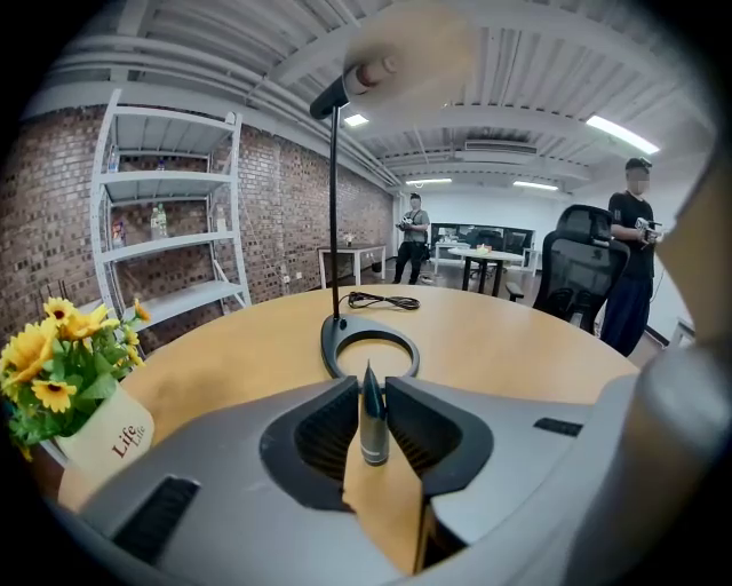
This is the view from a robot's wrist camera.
Give the 3D distance separating the point at (364,189) and the point at (220,326). Answer in a sentence.
Answer: The distance separating the point at (364,189) and the point at (220,326) is roughly 4.45 meters.
Which one is closer up, the point at (443,157) or the point at (303,139)? Answer in a sentence.
Answer: Between the point at (303,139) and the point at (443,157), the nearer to the camera turns out to be the point at (303,139).
What is the distance between the camera and the point at (364,189)? Answer in a sentence.
Answer: The estimated depth of the point at (364,189) from the camera is 3.98 meters.
